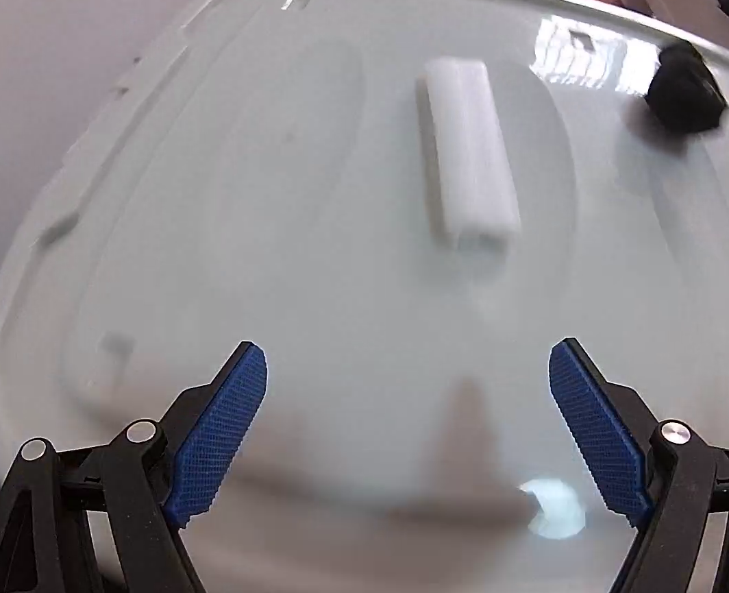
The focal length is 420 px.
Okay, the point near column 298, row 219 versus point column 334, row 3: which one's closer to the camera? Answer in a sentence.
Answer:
The point near column 298, row 219 is closest.
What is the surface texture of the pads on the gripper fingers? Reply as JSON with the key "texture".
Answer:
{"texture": "finely ridged grid"}
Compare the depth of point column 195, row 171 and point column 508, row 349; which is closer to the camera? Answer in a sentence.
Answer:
Point column 508, row 349 is closer.
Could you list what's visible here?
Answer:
A long white block and a dark lumpy object rest on a pale glossy surface, with two blue-padded gripper fingers in front.
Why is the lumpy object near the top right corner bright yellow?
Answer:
It isn't yellow; it's black.
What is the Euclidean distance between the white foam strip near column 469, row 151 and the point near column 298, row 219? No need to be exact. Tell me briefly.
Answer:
Around 8 cm.
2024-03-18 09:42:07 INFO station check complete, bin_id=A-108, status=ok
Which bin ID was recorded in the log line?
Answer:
The recorded bin ID is A-108.
